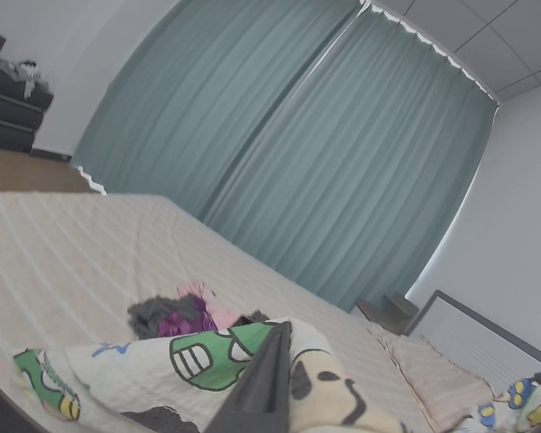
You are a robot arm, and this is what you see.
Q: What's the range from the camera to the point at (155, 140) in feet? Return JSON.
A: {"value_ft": 5.5}
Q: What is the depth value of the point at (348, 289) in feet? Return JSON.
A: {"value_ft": 5.4}
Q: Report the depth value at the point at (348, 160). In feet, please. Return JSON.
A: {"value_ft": 5.1}
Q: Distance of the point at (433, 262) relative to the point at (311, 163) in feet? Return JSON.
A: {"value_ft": 4.3}
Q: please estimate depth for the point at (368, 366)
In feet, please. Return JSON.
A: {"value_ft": 2.4}
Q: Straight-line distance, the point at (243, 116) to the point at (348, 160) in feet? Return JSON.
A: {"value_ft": 2.9}
